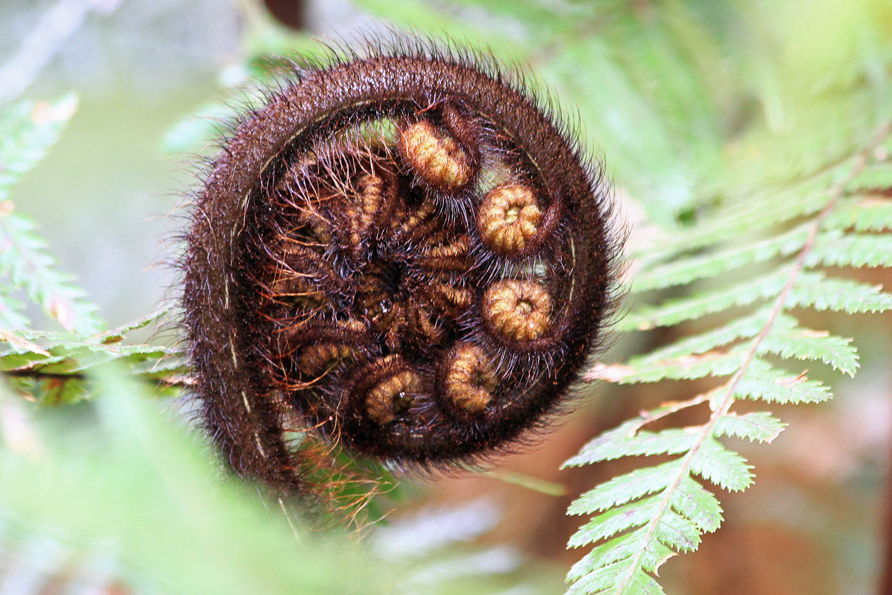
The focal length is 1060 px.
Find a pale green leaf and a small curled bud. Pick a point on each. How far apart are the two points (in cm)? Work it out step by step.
Pale green leaf: pixel (721, 260), depth ≈ 20.3 cm
Small curled bud: pixel (435, 156), depth ≈ 15.1 cm
Difference in the image plane ≈ 5.5 cm
Depth difference = 20.3 - 15.1 = 5.2 cm
Total distance = √(difference in the image plane² + depth difference²) = √(5.5² + 5.2²) = 7.6 cm
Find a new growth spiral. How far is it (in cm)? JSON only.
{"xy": [393, 264], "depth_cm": 16.0}
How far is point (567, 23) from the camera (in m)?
0.269
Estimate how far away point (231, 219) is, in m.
0.151
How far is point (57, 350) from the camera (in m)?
0.157
